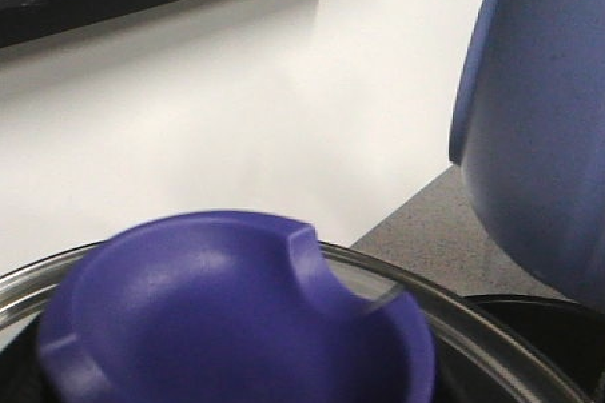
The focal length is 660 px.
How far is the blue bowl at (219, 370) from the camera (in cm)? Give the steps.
Physical size ≈ 5.8 cm
Opposite edges: (39, 350), (433, 373)
Apparent size = √((433 − 39)² + (373 − 350)²) = 395 px
Distance from the camera = focal length × physical size ÷ apparent size = 660 × 5.8 ÷ 395 = 9.7 cm
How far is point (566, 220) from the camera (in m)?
0.208
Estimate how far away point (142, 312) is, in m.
0.112
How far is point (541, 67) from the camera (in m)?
0.206
